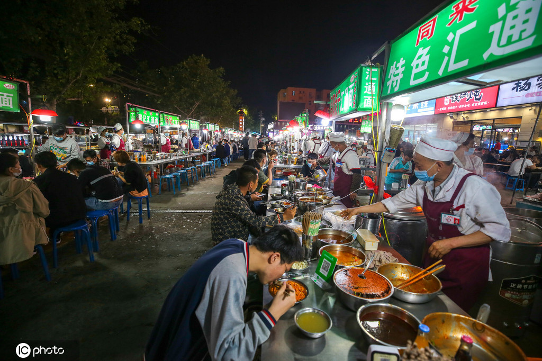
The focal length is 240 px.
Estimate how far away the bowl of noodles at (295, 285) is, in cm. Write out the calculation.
Endpoints: (268, 284), (307, 295)
Physical size ≈ 35.0 cm
Apparent size = √((307 - 268)² + (295 - 284)²) = 41 px
Depth = focal length × physical size / apparent size = 240 × 35.0 / 41 = 204.9 cm
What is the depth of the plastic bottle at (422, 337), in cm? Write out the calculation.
Endpoints: (422, 323), (420, 348)
Physical size ≈ 12.8 cm
Apparent size = √((422 - 420)² + (348 - 323)²) = 25 px
Depth = focal length × physical size / apparent size = 240 × 12.8 / 25 = 122.9 cm
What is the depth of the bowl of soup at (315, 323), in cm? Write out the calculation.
Endpoints: (294, 322), (332, 322)
Physical size ≈ 26.1 cm
Apparent size = 332 - 294 = 38 px
Depth = focal length × physical size / apparent size = 240 × 26.1 / 38 = 164.8 cm
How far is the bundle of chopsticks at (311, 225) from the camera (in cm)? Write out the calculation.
Endpoints: (311, 211), (311, 236)
Physical size ≈ 25.1 cm
Apparent size = 236 - 211 = 25 px
Depth = focal length × physical size / apparent size = 240 × 25.1 / 25 = 241.0 cm
